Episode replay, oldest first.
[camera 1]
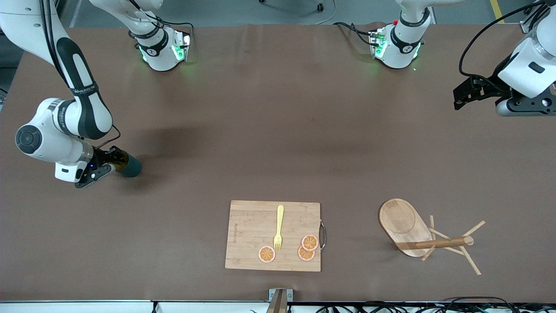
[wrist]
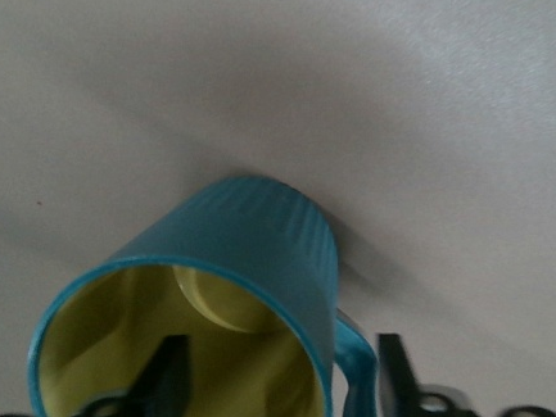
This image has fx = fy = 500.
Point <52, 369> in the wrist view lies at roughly fifteen centimetres from the camera.
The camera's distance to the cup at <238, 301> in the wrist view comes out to twenty-two centimetres.
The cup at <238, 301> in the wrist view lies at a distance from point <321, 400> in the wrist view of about nine centimetres.
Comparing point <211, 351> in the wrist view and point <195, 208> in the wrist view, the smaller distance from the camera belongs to point <195, 208> in the wrist view.
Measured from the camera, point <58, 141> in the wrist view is twenty-two centimetres away.
